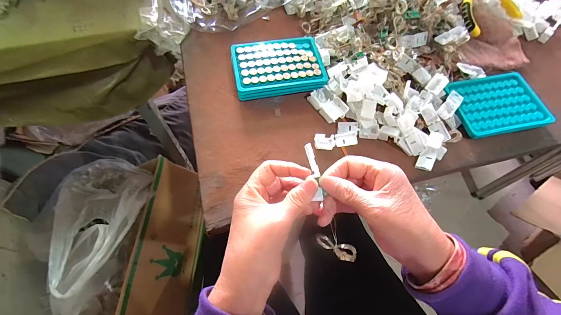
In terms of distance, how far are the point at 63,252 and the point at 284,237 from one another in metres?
0.393

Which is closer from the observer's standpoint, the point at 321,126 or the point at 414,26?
the point at 321,126

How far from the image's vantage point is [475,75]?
1.426 feet

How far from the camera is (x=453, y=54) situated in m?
0.441

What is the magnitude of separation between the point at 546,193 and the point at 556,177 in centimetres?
12.9

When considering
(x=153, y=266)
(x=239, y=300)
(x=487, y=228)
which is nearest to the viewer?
(x=239, y=300)

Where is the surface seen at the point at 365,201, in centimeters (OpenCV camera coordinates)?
(7.4, 3.8, 23.8)

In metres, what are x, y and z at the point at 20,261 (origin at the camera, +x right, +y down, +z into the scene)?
(-0.586, 0.234, 0.621)

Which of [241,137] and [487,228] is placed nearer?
[241,137]

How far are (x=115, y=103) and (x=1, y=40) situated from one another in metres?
0.173

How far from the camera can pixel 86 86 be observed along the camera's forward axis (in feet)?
1.622

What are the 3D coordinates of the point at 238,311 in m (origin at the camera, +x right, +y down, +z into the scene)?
(-0.033, 0.123, 0.219)

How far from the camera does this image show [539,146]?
39.0 centimetres

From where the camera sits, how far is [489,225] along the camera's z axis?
42.20 inches

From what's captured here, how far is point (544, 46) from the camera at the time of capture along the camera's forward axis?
0.491 meters

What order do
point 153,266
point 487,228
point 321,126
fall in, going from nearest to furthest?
1. point 321,126
2. point 153,266
3. point 487,228

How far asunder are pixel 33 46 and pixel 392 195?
0.533m

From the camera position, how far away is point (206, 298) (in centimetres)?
22.6

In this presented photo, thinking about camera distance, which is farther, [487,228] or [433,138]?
[487,228]

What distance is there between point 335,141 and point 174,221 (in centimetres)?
41.7

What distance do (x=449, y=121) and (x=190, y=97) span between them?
0.381 m

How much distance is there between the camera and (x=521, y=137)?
15.63 inches

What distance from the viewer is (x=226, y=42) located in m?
0.464
